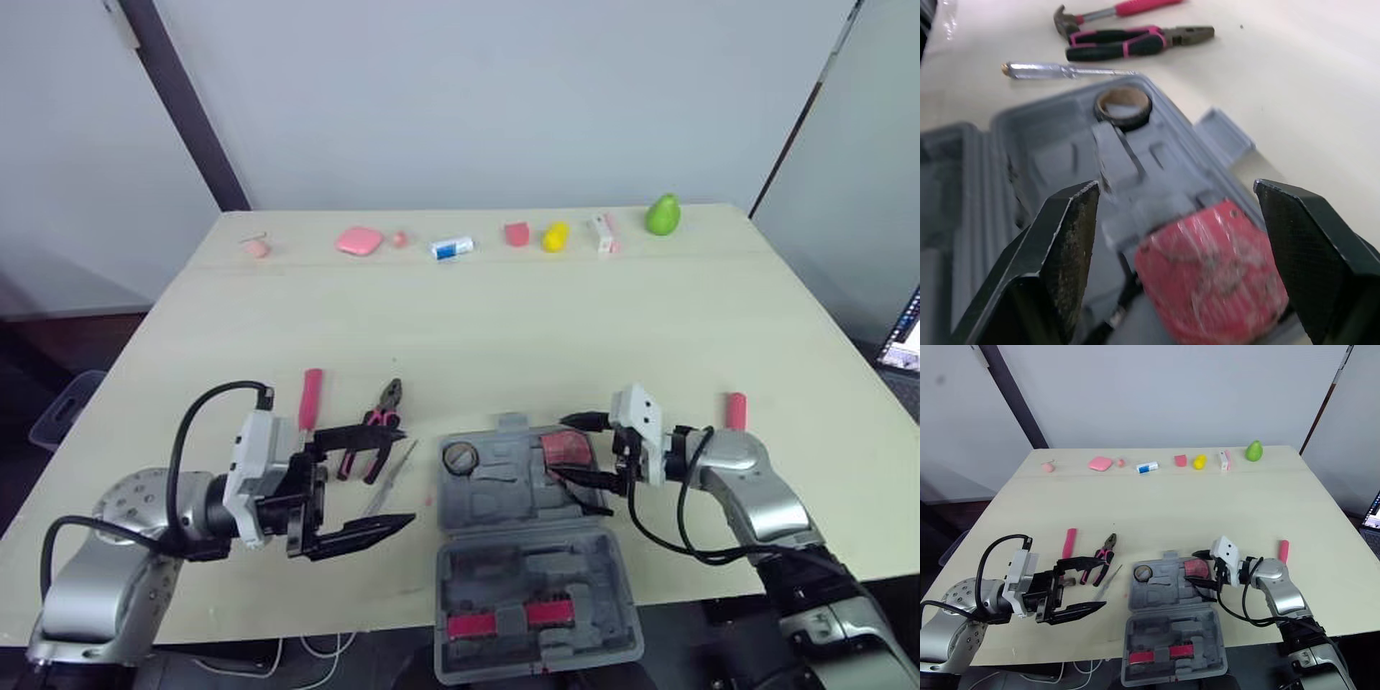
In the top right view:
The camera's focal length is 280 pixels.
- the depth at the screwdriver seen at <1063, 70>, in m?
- Roughly 0.270 meters from the viewpoint.
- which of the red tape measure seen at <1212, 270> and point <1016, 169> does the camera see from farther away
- Point <1016, 169> is further.
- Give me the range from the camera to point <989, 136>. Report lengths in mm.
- Close to 189 millimeters.
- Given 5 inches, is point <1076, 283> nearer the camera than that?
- Yes.
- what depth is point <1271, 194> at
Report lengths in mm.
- About 91 millimeters from the camera.
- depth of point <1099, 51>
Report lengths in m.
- It's 0.274 meters away.
